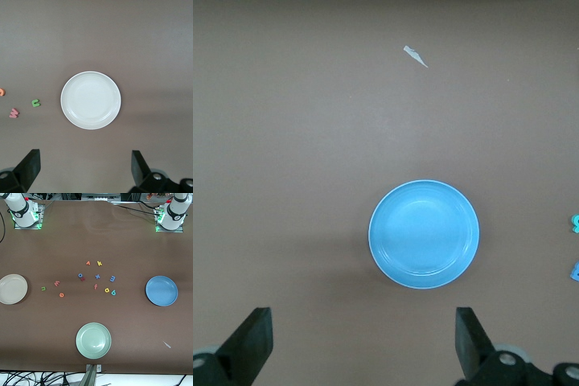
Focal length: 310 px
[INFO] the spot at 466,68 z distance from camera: 22.0in
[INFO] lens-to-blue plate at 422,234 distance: 22.5in
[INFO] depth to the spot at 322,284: 22.8in
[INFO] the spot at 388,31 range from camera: 21.7in
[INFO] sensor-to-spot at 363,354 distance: 23.2in
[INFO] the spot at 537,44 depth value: 22.0in
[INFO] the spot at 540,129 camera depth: 22.4in
